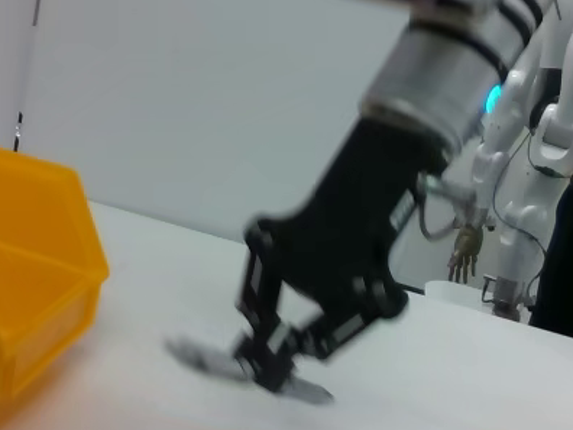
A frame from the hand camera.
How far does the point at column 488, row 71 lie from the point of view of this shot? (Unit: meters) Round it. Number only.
0.42
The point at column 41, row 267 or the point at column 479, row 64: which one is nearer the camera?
point at column 479, row 64
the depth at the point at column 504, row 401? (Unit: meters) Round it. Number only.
0.67
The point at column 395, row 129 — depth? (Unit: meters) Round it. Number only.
0.42
